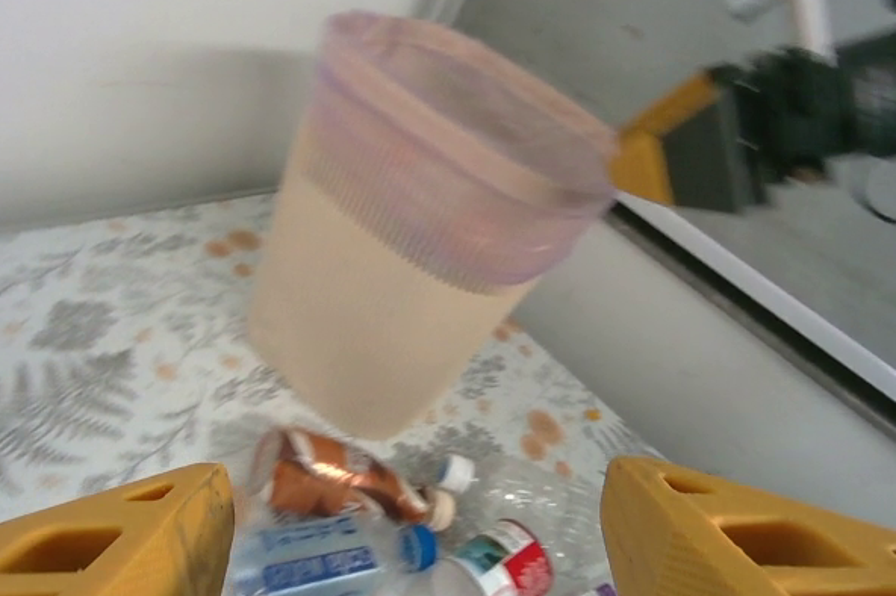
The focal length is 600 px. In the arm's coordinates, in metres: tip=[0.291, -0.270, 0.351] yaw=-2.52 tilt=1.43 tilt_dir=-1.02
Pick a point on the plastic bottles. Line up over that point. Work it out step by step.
Plastic bottles: pixel (383, 542)
Where the gripper would land: below the image
Offset right in the image ≈ 0.111 m
Offset up in the image ≈ 0.186 m
Image right, in the arm's axes = (cos(yaw), sin(yaw)) = (cos(-2.52), sin(-2.52)) = (-0.813, -0.582)
Image up, in the arm's axes = (-sin(yaw), cos(yaw)) = (0.582, -0.813)
Move = offset right × image right + offset up × image up = 0.111 × (-0.813, -0.582) + 0.186 × (0.582, -0.813) = (0.018, -0.216) m
Goal = tip + move = (0.291, -0.270) + (0.018, -0.216) = (0.309, -0.486) m
Length of the move = √(0.018² + (-0.216)²) = 0.217 m
Lined up before the move (within 0.02 m)? 0.217 ≥ 0.02, so no
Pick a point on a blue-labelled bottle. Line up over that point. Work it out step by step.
Blue-labelled bottle: pixel (314, 563)
Where the gripper would land: below the image
Offset right in the image ≈ 0.055 m
Offset up in the image ≈ 0.144 m
Image right, in the arm's axes = (cos(yaw), sin(yaw)) = (cos(-2.52), sin(-2.52)) = (-0.813, -0.582)
Image up, in the arm's axes = (-sin(yaw), cos(yaw)) = (0.582, -0.813)
Move = offset right × image right + offset up × image up = 0.055 × (-0.813, -0.582) + 0.144 × (0.582, -0.813) = (0.039, -0.149) m
Goal = tip + move = (0.291, -0.270) + (0.039, -0.149) = (0.330, -0.419) m
Length of the move = √(0.039² + (-0.149)²) = 0.154 m
Lined up before the move (within 0.02 m)? 0.154 ≥ 0.02, so no
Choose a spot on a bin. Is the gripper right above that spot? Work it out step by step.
Bin: pixel (412, 285)
Where the gripper would land: below the image
Offset right in the image ≈ 0.069 m
Offset up in the image ≈ 0.290 m
Image right, in the arm's axes = (cos(yaw), sin(yaw)) = (cos(-2.52), sin(-2.52)) = (-0.813, -0.582)
Image up, in the arm's axes = (-sin(yaw), cos(yaw)) = (0.582, -0.813)
Move = offset right × image right + offset up × image up = 0.069 × (-0.813, -0.582) + 0.290 × (0.582, -0.813) = (0.113, -0.276) m
Goal = tip + move = (0.291, -0.270) + (0.113, -0.276) = (0.404, -0.546) m
Length of the move = √(0.113² + (-0.276)²) = 0.298 m
Lined up (within 0.02 m)? 0.298 ≥ 0.02, so no
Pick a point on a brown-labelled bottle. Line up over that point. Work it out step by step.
Brown-labelled bottle: pixel (329, 477)
Where the gripper would land: below the image
Offset right in the image ≈ 0.059 m
Offset up in the image ≈ 0.211 m
Image right, in the arm's axes = (cos(yaw), sin(yaw)) = (cos(-2.52), sin(-2.52)) = (-0.813, -0.582)
Image up, in the arm's axes = (-sin(yaw), cos(yaw)) = (0.582, -0.813)
Move = offset right × image right + offset up × image up = 0.059 × (-0.813, -0.582) + 0.211 × (0.582, -0.813) = (0.075, -0.206) m
Goal = tip + move = (0.291, -0.270) + (0.075, -0.206) = (0.366, -0.476) m
Length of the move = √(0.075² + (-0.206)²) = 0.219 m
Lined up before the move (within 0.02 m)? 0.219 ≥ 0.02, so no
